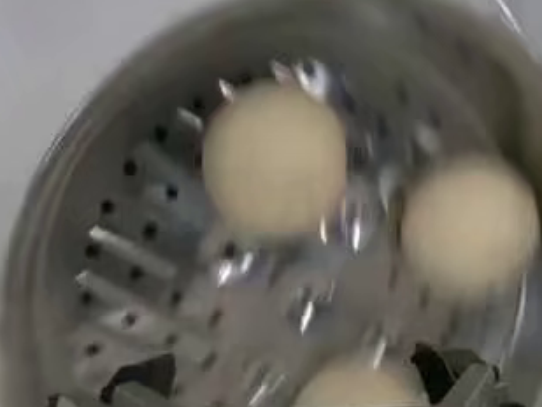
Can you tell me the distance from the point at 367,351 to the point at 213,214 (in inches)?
4.58

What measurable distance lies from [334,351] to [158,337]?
0.098m

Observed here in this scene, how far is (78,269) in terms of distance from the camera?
29.7 cm

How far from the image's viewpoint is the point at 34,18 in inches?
16.64

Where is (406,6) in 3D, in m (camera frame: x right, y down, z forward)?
(0.060, -0.088, 0.263)

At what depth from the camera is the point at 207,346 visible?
31.5cm

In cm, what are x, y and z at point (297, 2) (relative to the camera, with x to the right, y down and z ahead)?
(1.1, -8.6, 25.3)

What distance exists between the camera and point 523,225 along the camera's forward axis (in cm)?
30.0

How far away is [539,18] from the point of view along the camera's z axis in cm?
51.3

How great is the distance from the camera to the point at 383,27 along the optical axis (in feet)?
0.939

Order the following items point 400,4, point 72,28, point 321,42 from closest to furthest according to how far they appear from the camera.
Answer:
point 400,4, point 321,42, point 72,28

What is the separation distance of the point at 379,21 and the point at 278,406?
0.211 m

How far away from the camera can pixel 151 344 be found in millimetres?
308

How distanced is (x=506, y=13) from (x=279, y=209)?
0.353m

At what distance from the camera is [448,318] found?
0.335 metres

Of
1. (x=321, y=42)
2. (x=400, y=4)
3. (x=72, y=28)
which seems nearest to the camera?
(x=400, y=4)

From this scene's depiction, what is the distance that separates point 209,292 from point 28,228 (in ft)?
0.342

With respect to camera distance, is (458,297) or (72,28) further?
(72,28)

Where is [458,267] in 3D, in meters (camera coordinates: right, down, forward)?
(0.098, 0.034, 0.303)

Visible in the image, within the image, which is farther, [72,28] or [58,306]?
[72,28]

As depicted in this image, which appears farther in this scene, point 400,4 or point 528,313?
point 528,313

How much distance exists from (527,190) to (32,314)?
0.842 ft

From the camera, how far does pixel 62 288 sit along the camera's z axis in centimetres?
29.0
